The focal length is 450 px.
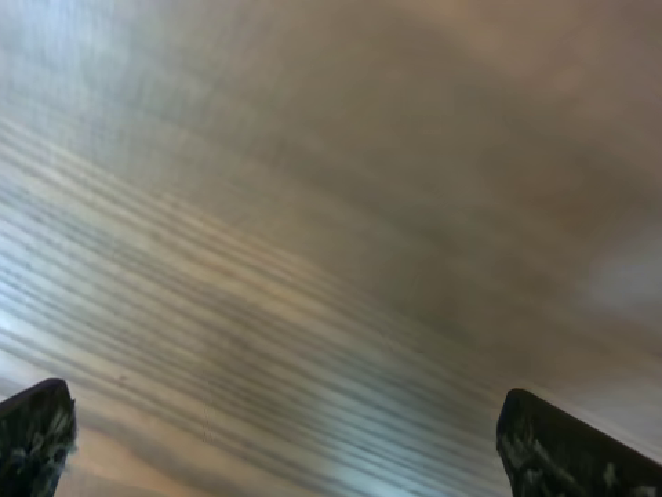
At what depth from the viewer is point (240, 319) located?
216 mm

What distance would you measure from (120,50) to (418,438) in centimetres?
24.7

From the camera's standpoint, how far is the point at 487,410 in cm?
26.4

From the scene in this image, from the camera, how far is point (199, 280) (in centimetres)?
20.6

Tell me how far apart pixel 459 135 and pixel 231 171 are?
10.7cm

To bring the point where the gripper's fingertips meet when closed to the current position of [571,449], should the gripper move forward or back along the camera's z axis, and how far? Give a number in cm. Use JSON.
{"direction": "back", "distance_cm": 1.9}

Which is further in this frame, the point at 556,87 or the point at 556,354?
the point at 556,354

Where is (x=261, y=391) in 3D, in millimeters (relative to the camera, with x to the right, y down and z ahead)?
(-36, 74, 229)

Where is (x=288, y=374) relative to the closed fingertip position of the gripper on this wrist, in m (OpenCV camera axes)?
(-0.013, 0.031, 0.135)

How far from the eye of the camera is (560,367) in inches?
10.50

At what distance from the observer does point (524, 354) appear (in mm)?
258

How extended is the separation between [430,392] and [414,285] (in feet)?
0.217

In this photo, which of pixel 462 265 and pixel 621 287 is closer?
pixel 462 265

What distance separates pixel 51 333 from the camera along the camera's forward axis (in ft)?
0.645

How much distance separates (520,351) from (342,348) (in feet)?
0.336

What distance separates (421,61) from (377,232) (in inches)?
3.10

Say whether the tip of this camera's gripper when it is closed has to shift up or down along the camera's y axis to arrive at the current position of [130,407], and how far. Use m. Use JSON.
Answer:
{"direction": "down", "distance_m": 0.046}

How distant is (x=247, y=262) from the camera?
0.208 metres

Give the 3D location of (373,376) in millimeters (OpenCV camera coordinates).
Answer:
(22, 68, 241)

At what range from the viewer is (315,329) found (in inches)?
8.89

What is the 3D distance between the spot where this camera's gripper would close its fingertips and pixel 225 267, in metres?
0.122

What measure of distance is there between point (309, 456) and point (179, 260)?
13.2cm

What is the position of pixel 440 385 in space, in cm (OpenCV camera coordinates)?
(6.0, 7.6, 25.2)

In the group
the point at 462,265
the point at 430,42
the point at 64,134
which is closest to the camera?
the point at 64,134

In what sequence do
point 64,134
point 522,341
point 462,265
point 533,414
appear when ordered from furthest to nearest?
point 522,341
point 462,265
point 64,134
point 533,414

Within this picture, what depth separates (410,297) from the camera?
232 millimetres

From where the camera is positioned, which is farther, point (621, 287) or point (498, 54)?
point (621, 287)
